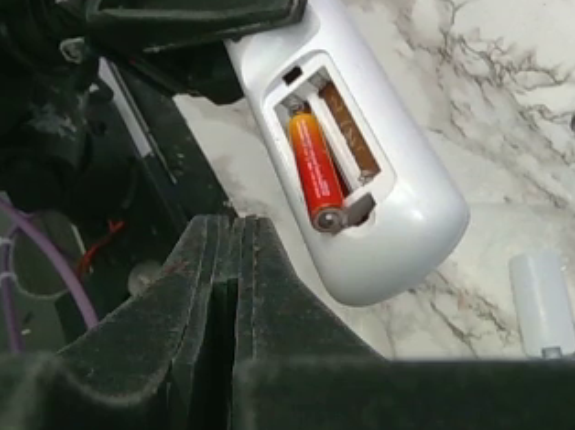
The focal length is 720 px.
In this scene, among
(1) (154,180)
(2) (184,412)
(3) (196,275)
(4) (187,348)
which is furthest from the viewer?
(1) (154,180)

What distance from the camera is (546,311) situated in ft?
1.33

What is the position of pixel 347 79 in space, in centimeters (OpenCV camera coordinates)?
(1.8, -4.1, 21.4)

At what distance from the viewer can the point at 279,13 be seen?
0.741ft

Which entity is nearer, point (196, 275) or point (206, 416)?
point (206, 416)

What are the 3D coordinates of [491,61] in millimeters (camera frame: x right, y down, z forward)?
(136, -102, 474)

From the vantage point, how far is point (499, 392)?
3.4 centimetres

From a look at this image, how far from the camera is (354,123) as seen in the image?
0.684 feet

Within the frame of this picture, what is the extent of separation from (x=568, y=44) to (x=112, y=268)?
1.154 ft

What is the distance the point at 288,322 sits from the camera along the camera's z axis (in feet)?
0.29

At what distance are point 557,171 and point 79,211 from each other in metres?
0.33

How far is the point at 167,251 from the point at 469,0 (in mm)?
278

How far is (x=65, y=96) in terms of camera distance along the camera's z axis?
17.79 inches

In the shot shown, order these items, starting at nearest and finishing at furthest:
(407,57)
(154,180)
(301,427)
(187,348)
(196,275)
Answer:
(301,427) → (187,348) → (196,275) → (407,57) → (154,180)

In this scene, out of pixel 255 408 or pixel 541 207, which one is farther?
pixel 541 207

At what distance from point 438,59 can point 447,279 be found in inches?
6.07

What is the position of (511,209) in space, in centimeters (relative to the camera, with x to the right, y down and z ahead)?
(13.4, -0.4, 43.7)

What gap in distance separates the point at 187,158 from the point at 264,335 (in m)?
0.48

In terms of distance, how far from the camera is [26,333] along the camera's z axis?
550 millimetres

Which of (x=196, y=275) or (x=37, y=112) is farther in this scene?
(x=37, y=112)

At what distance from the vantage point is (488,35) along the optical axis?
481mm

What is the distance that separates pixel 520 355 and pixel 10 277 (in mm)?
389

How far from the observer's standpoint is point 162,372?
72mm
